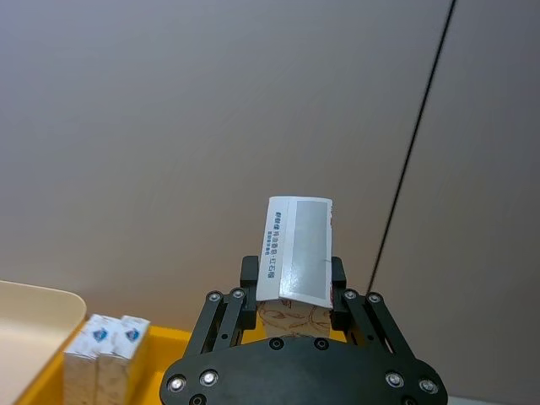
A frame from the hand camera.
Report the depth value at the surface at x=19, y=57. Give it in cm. 35.2 centimetres
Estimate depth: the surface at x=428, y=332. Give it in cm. 45.1 centimetres
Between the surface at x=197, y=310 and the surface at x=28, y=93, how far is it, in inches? 13.3 inches
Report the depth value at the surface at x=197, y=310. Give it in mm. 470 millimetres
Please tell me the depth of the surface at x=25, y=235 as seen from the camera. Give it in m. 0.443 metres
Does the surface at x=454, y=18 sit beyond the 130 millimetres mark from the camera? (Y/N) Y
